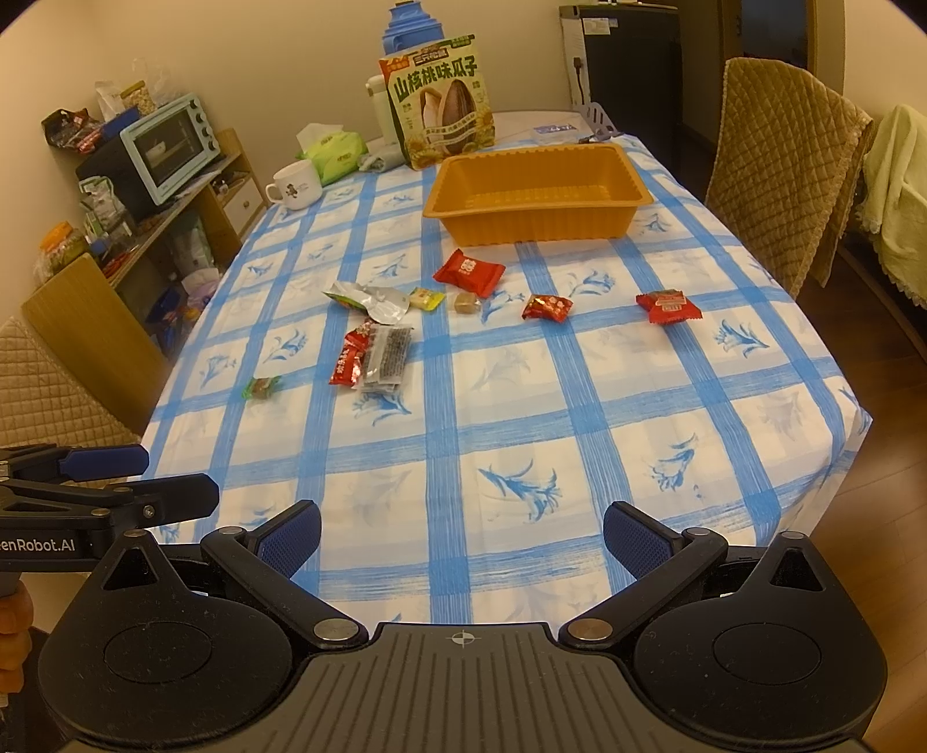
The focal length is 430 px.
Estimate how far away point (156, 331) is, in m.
1.03
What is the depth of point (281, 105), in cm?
119.3
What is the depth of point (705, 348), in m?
0.37
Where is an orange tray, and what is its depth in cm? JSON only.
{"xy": [568, 192], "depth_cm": 59.6}
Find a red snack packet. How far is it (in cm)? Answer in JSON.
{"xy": [474, 276], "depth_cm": 46.3}
